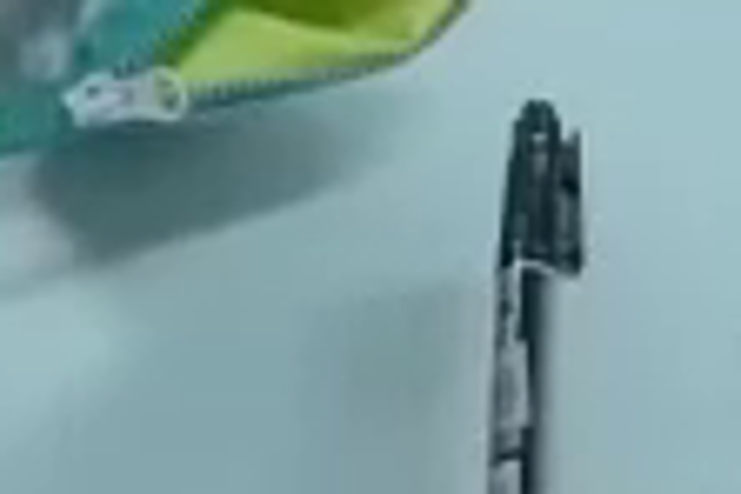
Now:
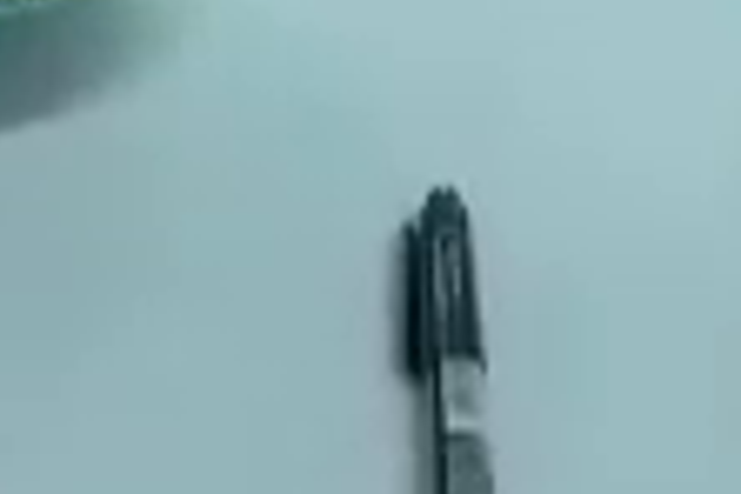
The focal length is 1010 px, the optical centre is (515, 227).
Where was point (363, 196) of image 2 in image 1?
[688, 305]
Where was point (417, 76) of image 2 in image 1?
[700, 191]
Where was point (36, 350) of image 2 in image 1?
[411, 456]
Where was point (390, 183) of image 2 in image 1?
[709, 292]
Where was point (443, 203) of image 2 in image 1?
out of view
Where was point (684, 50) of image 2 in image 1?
out of view
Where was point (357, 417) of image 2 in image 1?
out of view
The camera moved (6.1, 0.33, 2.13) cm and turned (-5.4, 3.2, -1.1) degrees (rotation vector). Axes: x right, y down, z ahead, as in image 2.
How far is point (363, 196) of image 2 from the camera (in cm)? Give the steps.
Match in image 1: (688, 305)
Lens distortion: small
With the camera's turn undone = (688, 305) rotated by (5.4, -3.2, 1.1) degrees = (629, 212)
Parallax in x = 629 - 363 = 266 px
Pixels from centre = 629 - 515 = 114 px
Depth = (focal length × move right - pixels from centre × move ahead) / parallax = (1010 × 6.1 - 114 × 2.13) / 266 = (6161 - 242.82) / 266 = 5918.18 / 266 = 22.2 cm
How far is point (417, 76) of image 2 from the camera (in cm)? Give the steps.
Match in image 1: (700, 191)
Lens distortion: small
With the camera's turn undone = (700, 191) rotated by (5.4, -3.2, 1.1) degrees = (645, 99)
Parallax in x = 645 - 417 = 228 px
Pixels from centre = 645 - 515 = 130 px
Depth = (focal length × move right - pixels from centre × move ahead) / parallax = (1010 × 6.1 - 130 × 2.13) / 228 = (6161 - 276.9) / 228 = 5884.1 / 228 = 25.8 cm
